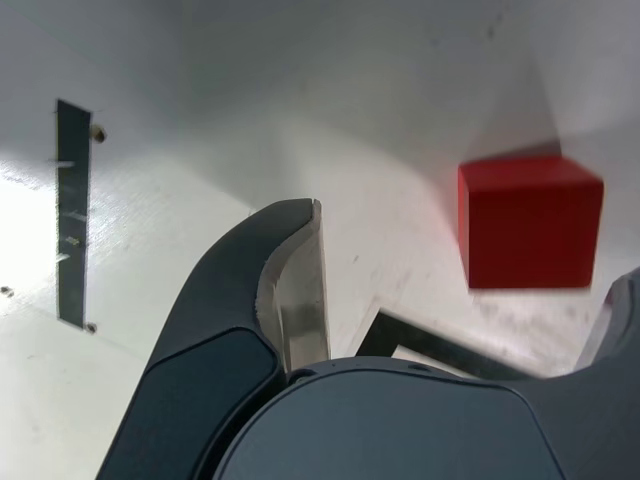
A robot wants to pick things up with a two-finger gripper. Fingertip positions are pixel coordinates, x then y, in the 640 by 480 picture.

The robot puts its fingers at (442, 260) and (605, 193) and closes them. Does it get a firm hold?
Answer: Yes

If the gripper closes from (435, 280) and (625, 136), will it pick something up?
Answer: Yes

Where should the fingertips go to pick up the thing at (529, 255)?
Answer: [[433, 271], [612, 135]]

